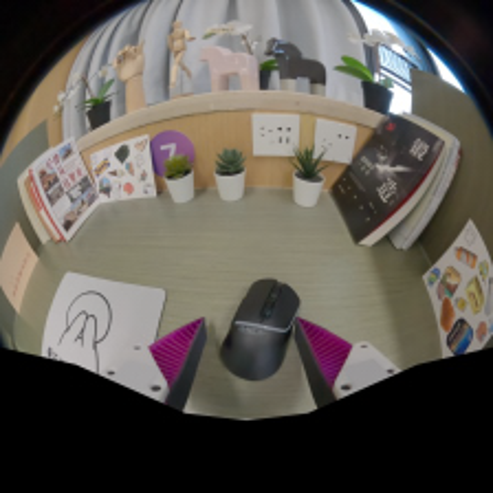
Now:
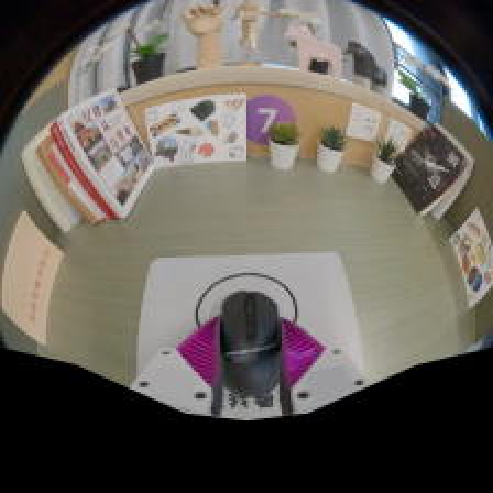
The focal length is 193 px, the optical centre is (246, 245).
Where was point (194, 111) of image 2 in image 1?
[117, 155]
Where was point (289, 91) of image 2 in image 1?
[182, 122]
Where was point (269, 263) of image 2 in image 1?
[111, 287]
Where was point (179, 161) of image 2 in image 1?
[113, 197]
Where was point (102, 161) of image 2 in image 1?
[56, 198]
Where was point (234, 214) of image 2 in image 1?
[115, 245]
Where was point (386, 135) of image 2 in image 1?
[314, 143]
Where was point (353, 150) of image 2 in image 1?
[271, 171]
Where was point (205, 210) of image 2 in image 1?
[103, 240]
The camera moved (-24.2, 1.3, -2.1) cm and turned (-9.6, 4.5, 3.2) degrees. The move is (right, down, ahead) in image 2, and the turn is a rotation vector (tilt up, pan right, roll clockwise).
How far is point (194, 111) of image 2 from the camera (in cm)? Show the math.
Same point in image 1: (117, 155)
Lens distortion: too large to triangulate
Estimated depth: about 29.4 cm
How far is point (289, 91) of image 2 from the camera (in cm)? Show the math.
Same point in image 1: (182, 122)
Lens distortion: too large to triangulate
Estimated depth: about 26.8 cm
